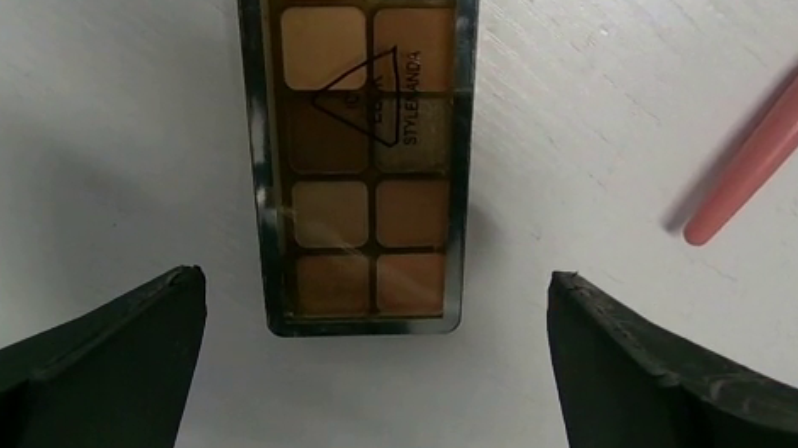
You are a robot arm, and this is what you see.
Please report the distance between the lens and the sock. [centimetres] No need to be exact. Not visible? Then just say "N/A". N/A
